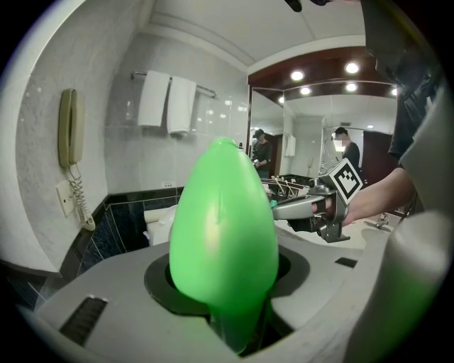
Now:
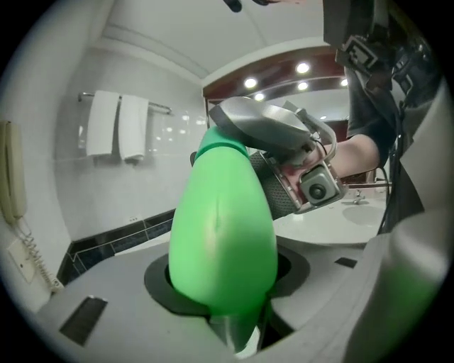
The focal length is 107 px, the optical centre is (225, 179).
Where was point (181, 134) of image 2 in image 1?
[221, 118]
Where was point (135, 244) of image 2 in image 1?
[165, 207]
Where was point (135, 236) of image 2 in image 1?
[165, 200]
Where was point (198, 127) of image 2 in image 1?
[240, 114]
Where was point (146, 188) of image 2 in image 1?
[185, 161]
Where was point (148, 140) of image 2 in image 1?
[193, 119]
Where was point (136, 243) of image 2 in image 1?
[166, 206]
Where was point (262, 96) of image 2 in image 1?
[308, 90]
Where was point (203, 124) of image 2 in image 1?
[244, 111]
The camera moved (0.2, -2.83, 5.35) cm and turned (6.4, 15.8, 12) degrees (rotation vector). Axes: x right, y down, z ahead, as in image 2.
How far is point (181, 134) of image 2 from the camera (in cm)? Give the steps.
Same point in image 1: (221, 118)
Lens distortion: too large to triangulate
Depth by eye ≈ 80.6 cm
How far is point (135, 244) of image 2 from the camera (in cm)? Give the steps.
Same point in image 1: (165, 207)
Lens distortion: too large to triangulate
Depth by eye ≈ 48.7 cm
